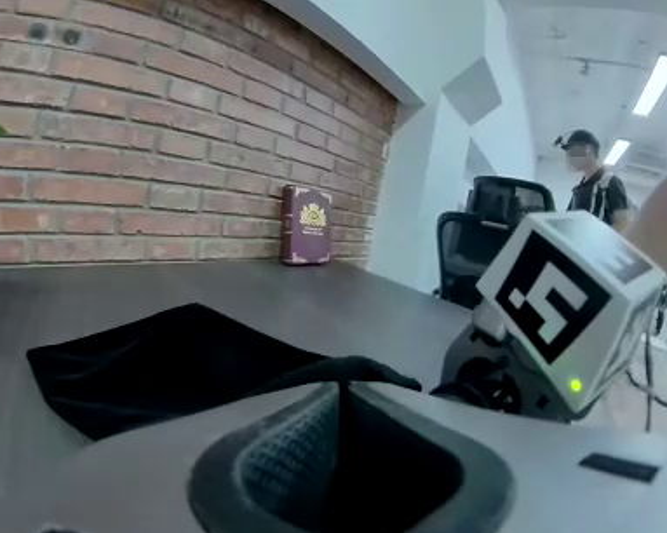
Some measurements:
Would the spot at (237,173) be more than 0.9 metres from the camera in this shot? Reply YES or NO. NO
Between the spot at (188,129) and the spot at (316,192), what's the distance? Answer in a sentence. The spot at (316,192) lies at a distance from the spot at (188,129) of about 0.386 metres.
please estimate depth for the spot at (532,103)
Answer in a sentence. In this image, the depth of the spot at (532,103) is roughly 2.513 metres.
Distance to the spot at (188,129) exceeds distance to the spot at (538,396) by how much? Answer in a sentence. Along the optical axis, the spot at (188,129) is offset behind the spot at (538,396) by 0.370 metres.
